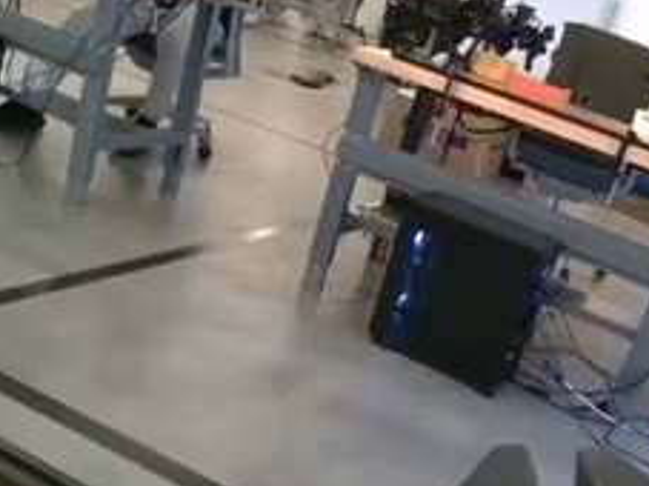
the depth at the spot at pixel <212, 298>? In m, please.
Answer:
3.02 m.
The spot at pixel <636, 270> is it farther from camera than the spot at pixel <190, 152>?
Answer:
No.
Give me the depth of the spot at pixel <75, 44>. In m, please.
Answer:
3.64 m.
Is the spot at pixel <478, 333> farther from the camera than the spot at pixel <527, 150>, or is it the other way around?
Answer:
The spot at pixel <527, 150>.
Report the point-to-point distance between the spot at pixel <636, 270> and the spot at pixel <478, 333>. In m, please.
Answer:
0.56 m.
